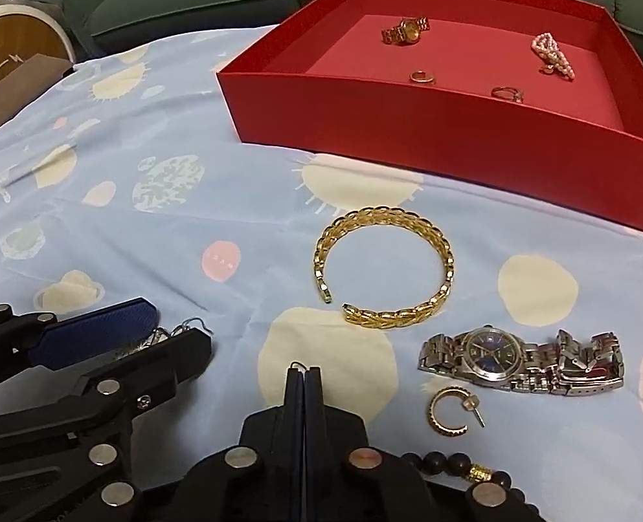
Query: closest to cam between point 138,207 and point 91,32?
Result: point 138,207
Query: What's the camera's distance to point 206,473 in millimetres? Leave out the unit.
Result: 71
Query: Point 491,449 or point 72,59: which one is farther away from the camera?
Result: point 72,59
Query: Measure the straight-line distance from point 206,473 to point 491,449. Report lengths in millimetres. Leave out the unit.
Result: 93
Query: Which has the larger depth value, point 171,149 or point 503,213?
Result: point 171,149
Query: Let me check the distance from point 503,213 to point 72,59. Report lengths in millimetres. Leave out the unit.
Result: 1357
